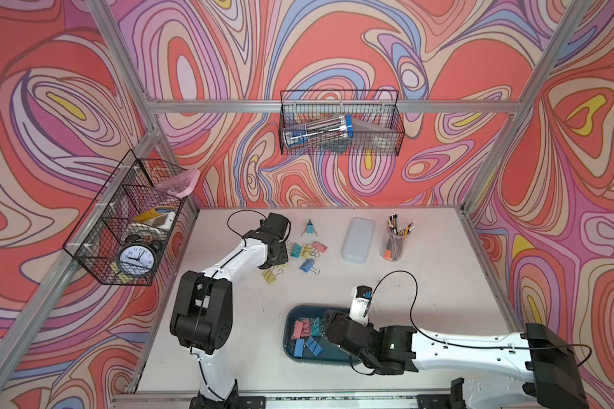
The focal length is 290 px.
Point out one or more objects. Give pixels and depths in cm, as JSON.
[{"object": "pink binder clip", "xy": [321, 248], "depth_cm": 107.9}, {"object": "clear pen cup", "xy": [396, 232], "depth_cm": 93.3}, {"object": "pink item in basket", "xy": [181, 185], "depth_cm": 78.6}, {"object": "black alarm clock", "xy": [137, 258], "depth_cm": 68.6}, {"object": "yellow white box in basket", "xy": [163, 218], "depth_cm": 74.8}]
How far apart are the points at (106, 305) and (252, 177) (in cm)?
64.9
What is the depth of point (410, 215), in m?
1.238
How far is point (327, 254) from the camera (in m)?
1.075
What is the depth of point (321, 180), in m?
1.168
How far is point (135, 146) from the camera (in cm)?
87.2
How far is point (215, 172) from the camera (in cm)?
112.5
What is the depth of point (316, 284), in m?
1.017
